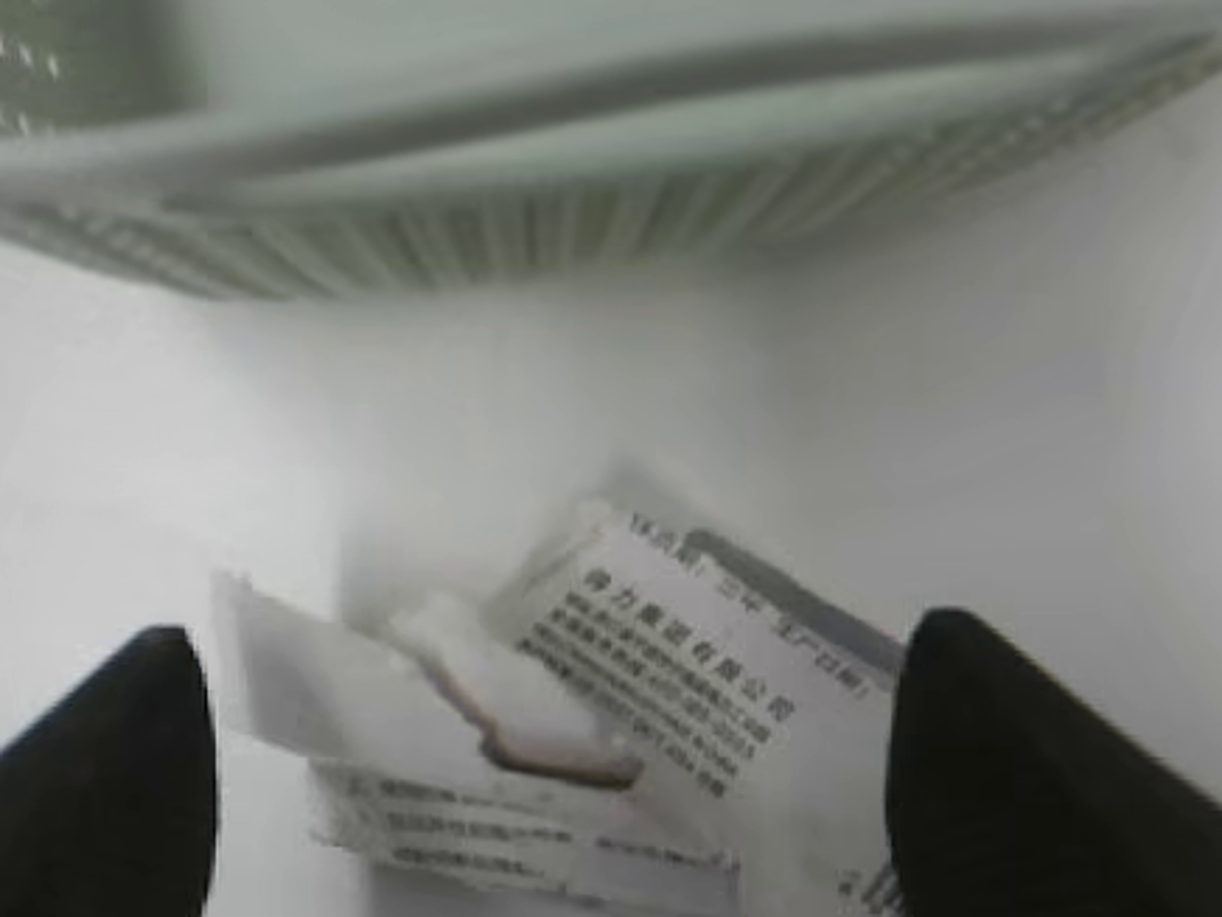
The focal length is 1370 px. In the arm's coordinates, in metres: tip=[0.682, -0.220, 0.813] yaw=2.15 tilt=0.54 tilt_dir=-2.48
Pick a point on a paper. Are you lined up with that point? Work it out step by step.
Paper: at (620, 730)
Spot straight below the gripper: (565, 696)
Error right in the picture ≈ 0.007 m
Error up in the picture ≈ -0.004 m
Picture right, in the arm's axes = (cos(yaw), sin(yaw)) = (cos(2.15), sin(2.15)) = (-0.547, 0.837)
Picture up, in the arm's axes = (-sin(yaw), cos(yaw)) = (-0.837, -0.547)
Move = error right × picture right + error up × picture up = 0.007 × (-0.547, 0.837) + (-0.004) × (-0.837, -0.547) = (0.000, 0.008) m
Goal = tip + move = (0.682, -0.220) + (0.000, 0.008) = (0.682, -0.212) m
Distance to move = √(0.000² + 0.008²) = 0.008 m
Lined up (within 0.02 m)? 0.008 < 0.02, so yes
